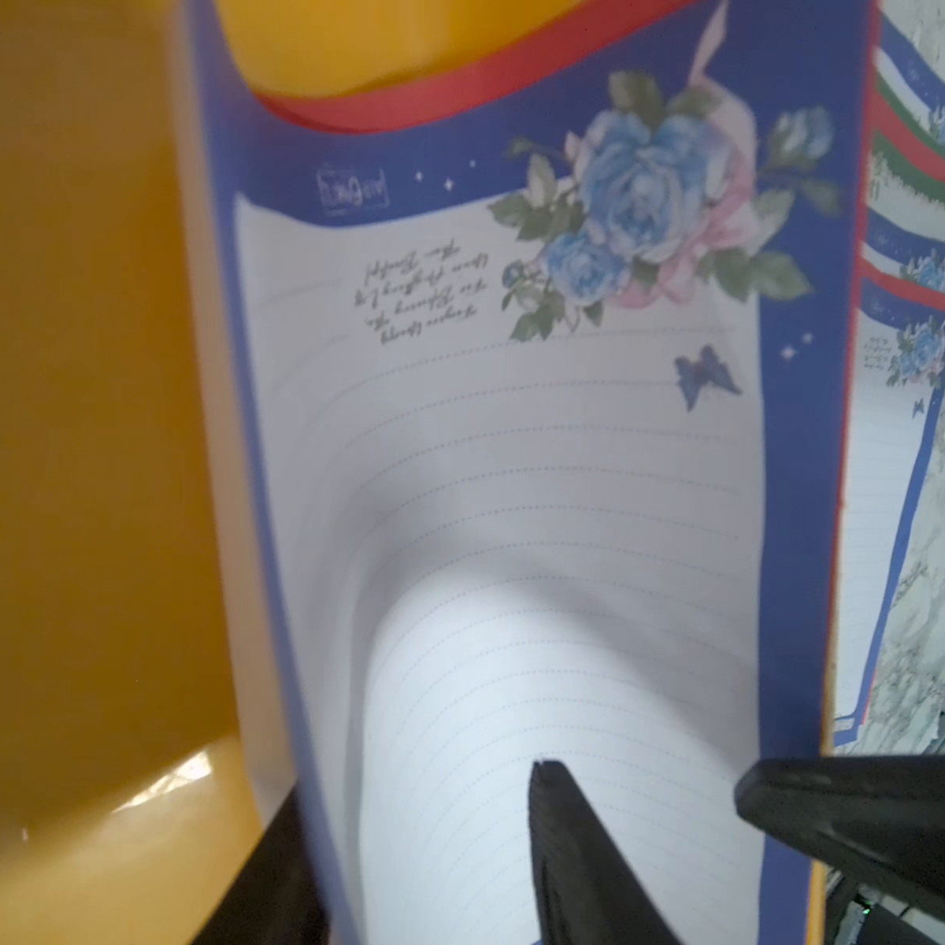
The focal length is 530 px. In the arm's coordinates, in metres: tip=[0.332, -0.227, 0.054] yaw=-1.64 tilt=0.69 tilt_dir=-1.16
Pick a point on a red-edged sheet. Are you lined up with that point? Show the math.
Red-edged sheet: at (405, 107)
Where the gripper would land, going straight down: (367, 715)
Gap right in the picture ≈ 0.013 m
Gap up in the picture ≈ 0.115 m
Picture right, in the arm's axes = (cos(yaw), sin(yaw)) = (cos(-1.64), sin(-1.64)) = (-0.069, -0.998)
Picture up, in the arm's axes = (-sin(yaw), cos(yaw)) = (0.998, -0.069)
Move = gap right * picture right + gap up * picture up = 0.013 * (-0.069, -0.998) + 0.115 * (0.998, -0.069) = (0.114, -0.021) m
Goal = tip + move = (0.332, -0.227) + (0.114, -0.021) = (0.446, -0.248) m
Distance to move = sqrt(0.114^2 + (-0.021)^2) = 0.116 m
Lined up (within 0.02 m)? 0.116 >= 0.02, so no
